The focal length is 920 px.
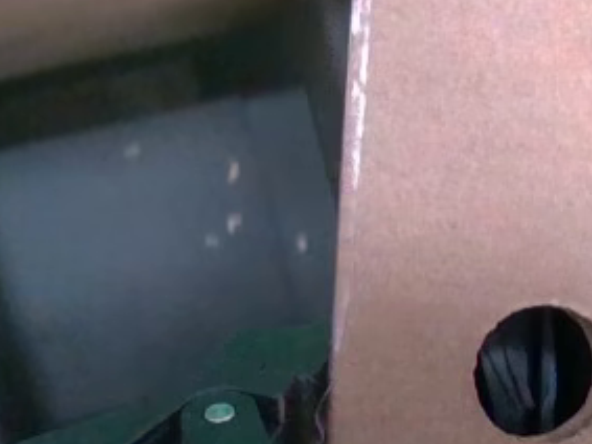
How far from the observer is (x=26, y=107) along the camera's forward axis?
552 millimetres

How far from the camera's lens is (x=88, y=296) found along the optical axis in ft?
1.82

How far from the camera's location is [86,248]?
0.55 m

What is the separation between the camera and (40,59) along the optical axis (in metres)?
0.52

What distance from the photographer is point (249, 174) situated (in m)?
0.56

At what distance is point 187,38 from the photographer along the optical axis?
0.54 metres

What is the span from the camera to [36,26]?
0.47 metres

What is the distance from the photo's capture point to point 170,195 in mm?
558

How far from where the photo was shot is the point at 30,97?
0.55 metres
